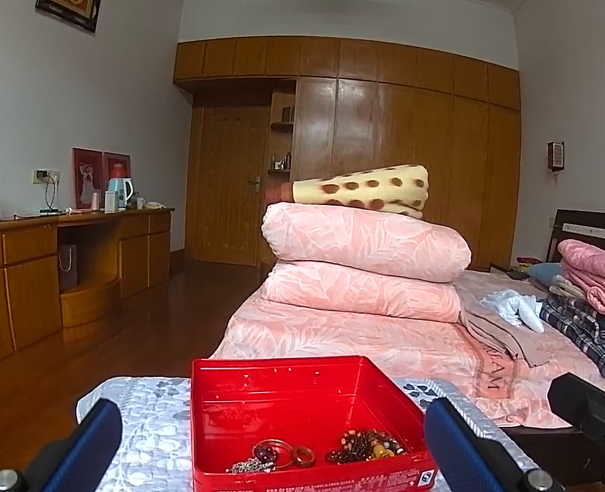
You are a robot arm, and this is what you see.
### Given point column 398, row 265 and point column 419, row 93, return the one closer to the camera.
point column 398, row 265

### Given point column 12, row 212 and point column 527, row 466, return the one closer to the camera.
point column 527, row 466

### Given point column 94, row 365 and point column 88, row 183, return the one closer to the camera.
point column 94, row 365

